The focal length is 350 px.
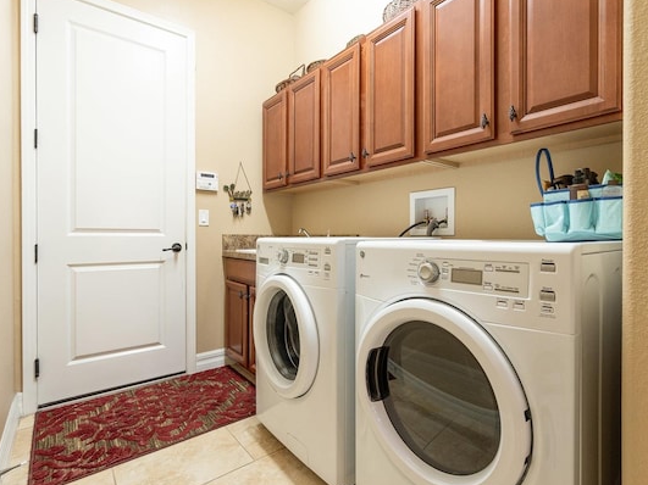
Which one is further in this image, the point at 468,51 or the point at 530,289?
the point at 468,51

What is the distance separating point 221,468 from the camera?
1438 mm

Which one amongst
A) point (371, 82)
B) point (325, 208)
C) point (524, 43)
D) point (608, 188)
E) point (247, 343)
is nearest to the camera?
point (608, 188)

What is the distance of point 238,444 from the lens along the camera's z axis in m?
1.60

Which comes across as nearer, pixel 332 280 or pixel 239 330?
pixel 332 280

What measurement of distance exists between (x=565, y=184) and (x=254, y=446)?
1648 millimetres

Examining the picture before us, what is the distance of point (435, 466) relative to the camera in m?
0.94

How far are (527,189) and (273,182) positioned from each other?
171 centimetres

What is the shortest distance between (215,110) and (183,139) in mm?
348

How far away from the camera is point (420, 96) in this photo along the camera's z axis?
1565 millimetres

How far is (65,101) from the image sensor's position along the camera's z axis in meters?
2.04

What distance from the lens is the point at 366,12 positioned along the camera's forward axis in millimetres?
2240

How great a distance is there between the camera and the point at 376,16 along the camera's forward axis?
2167 mm

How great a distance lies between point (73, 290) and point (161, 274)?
47cm

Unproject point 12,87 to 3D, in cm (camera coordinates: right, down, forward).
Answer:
(-163, -82, 189)

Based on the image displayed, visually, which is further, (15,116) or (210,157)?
(210,157)

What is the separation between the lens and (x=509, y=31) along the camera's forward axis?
122 centimetres

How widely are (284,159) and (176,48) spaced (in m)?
1.03

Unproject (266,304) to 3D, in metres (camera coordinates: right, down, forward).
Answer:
(-0.26, 0.28, 1.60)

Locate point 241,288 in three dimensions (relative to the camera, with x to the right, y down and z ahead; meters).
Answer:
(-0.55, 0.30, 2.32)

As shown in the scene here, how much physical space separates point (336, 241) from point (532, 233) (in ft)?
2.87

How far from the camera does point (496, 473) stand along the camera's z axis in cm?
76

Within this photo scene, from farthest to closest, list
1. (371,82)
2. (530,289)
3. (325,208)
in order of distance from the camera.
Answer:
(325,208), (371,82), (530,289)
